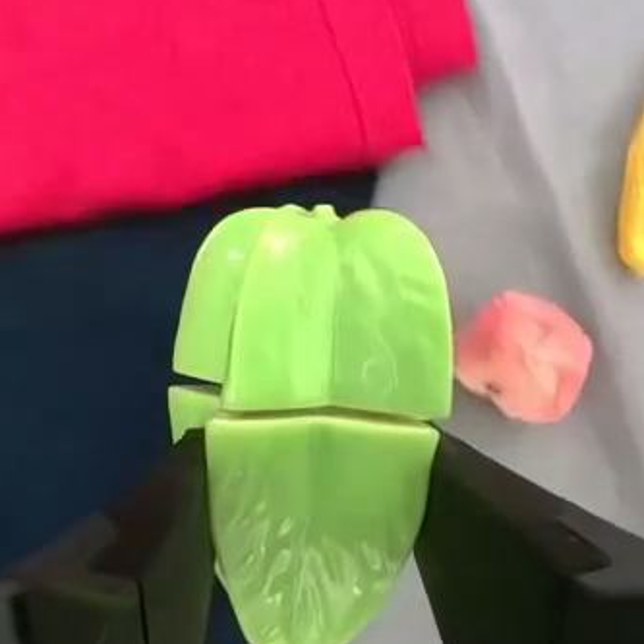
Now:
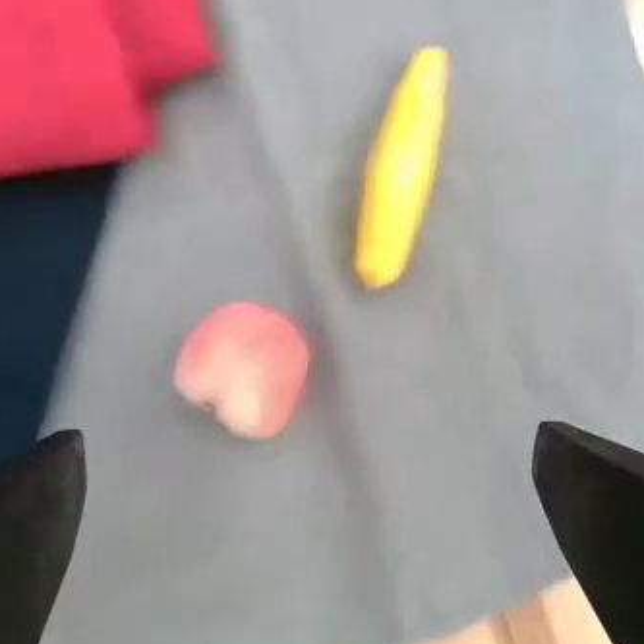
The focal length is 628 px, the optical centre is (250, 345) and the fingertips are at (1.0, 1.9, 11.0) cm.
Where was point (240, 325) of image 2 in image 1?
[520, 314]
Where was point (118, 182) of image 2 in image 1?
[382, 185]
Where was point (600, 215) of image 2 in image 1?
out of view
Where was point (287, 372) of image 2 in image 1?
[570, 359]
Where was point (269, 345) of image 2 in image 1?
[551, 333]
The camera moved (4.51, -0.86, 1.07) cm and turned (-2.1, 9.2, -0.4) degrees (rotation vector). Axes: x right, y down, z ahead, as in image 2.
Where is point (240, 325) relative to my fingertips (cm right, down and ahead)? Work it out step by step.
In image 1: (520, 314)
Lens distortion: small
Without the rotation = (520, 314) rotated by (2.1, -9.2, 0.4) degrees = (408, 295)
Disparity in x = 408 - 240 = 168 px
Pixels from centre = 408 - 250 = 158 px
Depth = (focal length * move right - pixels from centre * move ahead) / disparity = (628 * 4.51 - 158 * 1.07) / 168 = (2832.28 - 169.06) / 168 = 2663.22 / 168 = 15.9 cm
Right of the camera = (x - centre x) * depth / focal length = (240 - 250) * 15.9 / 628 = -0.3 cm
Down from the camera = (y - centre y) * depth / focal length = (325 - 345) * 15.9 / 628 = -0.5 cm
From the fingertips = (right, down, depth) - fingertips = (-0.3, -0.5, 15.9) - (1.0, 1.9, 11.0) = (-1.3, -2.4, 4.9) cm
If I closed now, would that point be between the fingertips? no
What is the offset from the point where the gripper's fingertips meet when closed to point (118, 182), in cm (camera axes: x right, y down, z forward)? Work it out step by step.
In image 1: (382, 185)
Lens distortion: small
Without the rotation = (382, 185) rotated by (2.1, -9.2, 0.4) degrees = (281, 164)
Disparity in x = 281 - 118 = 163 px
Pixels from centre = 281 - 250 = 31 px
Depth = (focal length * move right - pixels from centre * move ahead) / disparity = (628 * 4.51 - 31 * 1.07) / 163 = (2832.28 - 33.17) / 163 = 2799.11 / 163 = 17.2 cm
Right of the camera = (x - centre x) * depth / focal length = (118 - 250) * 17.2 / 628 = -3.6 cm
Down from the camera = (y - centre y) * depth / focal length = (182 - 345) * 17.2 / 628 = -4.5 cm
From the fingertips = (right, down, depth) - fingertips = (-3.6, -4.5, 17.2) - (1.0, 1.9, 11.0) = (-4.6, -6.4, 6.2) cm
If I closed now, would that point be between the fingertips? no
